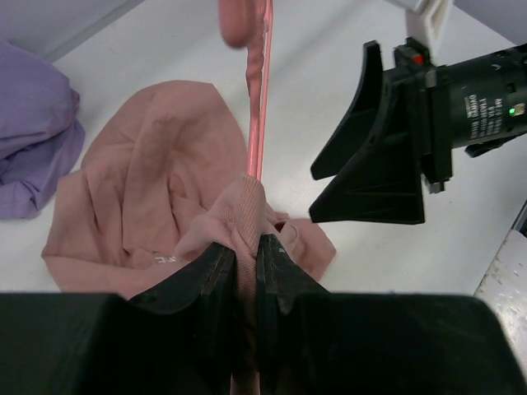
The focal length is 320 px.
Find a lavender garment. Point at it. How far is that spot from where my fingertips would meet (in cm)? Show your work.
Where the fingertips would meet: at (248, 239), depth ~ 14.9 cm
Lavender garment: at (41, 132), depth ~ 38.8 cm
Forward = object depth - fingertip depth = 38.8 - 14.9 = 23.9 cm
Right of the fingertips ~ -26.1 cm
Down from the fingertips ~ -10.3 cm
Distance = sqrt(forward**2 + right**2 + down**2) = sqrt(23.9**2 + (-26.1)**2 + (-10.3)**2) = 36.9 cm
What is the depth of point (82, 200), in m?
0.391
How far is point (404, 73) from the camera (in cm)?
17.5
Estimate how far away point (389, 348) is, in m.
0.030
